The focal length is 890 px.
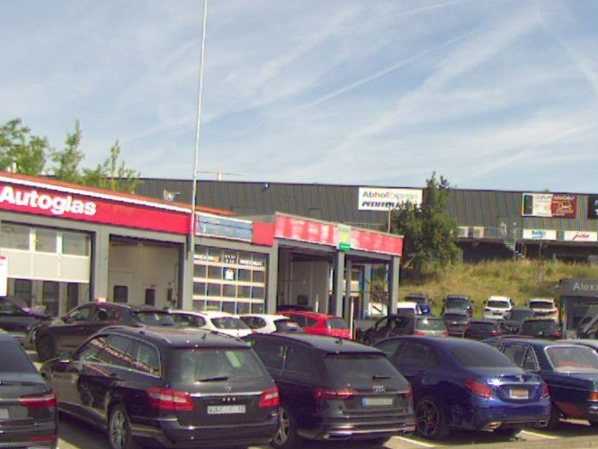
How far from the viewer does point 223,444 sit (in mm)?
10971

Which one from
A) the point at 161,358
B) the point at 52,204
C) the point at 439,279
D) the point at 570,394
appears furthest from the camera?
the point at 439,279

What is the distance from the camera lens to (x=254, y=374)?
34.5 feet

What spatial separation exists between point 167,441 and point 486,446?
421cm

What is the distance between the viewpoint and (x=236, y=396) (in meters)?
10.5

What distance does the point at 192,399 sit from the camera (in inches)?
395

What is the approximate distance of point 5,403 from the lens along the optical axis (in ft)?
28.7

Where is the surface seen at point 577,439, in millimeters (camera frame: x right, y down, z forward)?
(3997, 2961, 12469)

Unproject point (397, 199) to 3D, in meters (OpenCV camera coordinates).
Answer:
(8.26, -1.95, 75.71)

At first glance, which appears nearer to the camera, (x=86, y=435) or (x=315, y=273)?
(x=86, y=435)

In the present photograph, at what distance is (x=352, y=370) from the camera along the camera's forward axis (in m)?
11.0

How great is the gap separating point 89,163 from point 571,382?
41.4 metres

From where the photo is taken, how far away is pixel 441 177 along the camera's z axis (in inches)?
3000

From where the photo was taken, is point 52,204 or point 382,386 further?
point 52,204

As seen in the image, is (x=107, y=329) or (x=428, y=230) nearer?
(x=107, y=329)

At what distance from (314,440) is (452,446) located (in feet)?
5.99

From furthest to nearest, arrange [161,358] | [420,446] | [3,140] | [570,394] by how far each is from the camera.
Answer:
[3,140], [570,394], [420,446], [161,358]

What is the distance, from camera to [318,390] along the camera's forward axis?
10770 mm

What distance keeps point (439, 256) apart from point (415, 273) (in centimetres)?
279

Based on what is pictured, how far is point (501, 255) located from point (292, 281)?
38452mm

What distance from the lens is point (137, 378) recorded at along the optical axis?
33.2ft

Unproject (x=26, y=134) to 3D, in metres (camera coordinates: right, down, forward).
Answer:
(-14.54, -4.53, 47.90)

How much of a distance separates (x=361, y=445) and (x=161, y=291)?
88.0 feet
